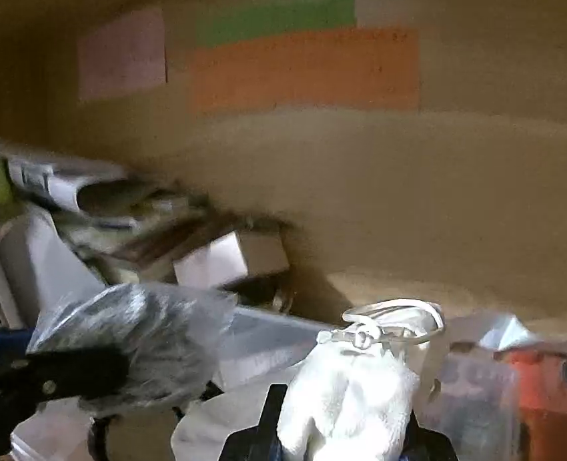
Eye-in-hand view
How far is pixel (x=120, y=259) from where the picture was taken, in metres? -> 0.314m
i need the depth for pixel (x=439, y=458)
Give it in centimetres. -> 7.8cm
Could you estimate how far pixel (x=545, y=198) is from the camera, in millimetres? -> 249mm
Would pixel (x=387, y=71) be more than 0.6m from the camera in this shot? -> No
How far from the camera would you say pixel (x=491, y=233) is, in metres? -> 0.279m
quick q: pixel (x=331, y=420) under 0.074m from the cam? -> No
